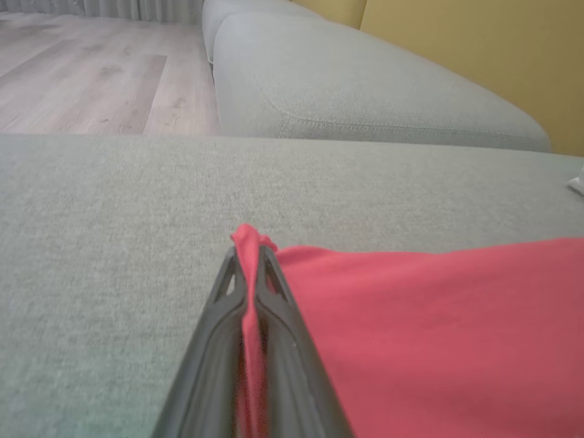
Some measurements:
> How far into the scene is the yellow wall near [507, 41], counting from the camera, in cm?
75.3
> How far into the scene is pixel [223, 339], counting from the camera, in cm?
6.9
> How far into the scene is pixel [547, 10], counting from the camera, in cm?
67.2
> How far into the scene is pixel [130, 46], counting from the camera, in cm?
193.1
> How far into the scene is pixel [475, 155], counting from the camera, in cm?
32.0
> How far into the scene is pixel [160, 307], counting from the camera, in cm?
11.6
